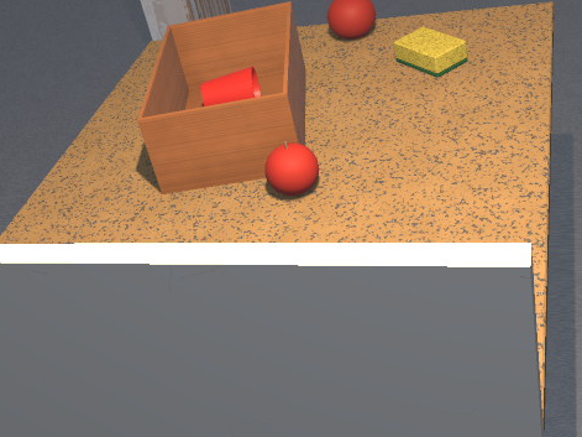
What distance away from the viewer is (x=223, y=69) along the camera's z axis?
1423 mm

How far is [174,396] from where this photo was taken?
613mm

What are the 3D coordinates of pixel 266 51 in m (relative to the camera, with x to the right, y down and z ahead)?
(-0.039, -0.266, 1.402)

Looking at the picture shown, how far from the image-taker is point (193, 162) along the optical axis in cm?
117.9

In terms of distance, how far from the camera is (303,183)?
3.646ft

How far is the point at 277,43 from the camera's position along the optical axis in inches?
54.90

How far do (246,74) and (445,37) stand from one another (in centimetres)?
30.6

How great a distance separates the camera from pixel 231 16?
1.368 metres

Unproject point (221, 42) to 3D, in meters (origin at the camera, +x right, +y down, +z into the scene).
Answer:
(-0.110, -0.279, 1.394)

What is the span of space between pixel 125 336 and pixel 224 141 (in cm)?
60.1

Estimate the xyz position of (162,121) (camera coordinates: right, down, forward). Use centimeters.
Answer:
(-16.8, -12.6, 114.3)

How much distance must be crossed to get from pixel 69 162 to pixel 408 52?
54.3 centimetres

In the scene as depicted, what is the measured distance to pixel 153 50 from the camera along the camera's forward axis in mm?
1622

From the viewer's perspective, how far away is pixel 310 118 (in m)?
1.298

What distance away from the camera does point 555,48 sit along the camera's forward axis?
2.685m

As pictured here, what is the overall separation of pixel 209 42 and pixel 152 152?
0.300 m
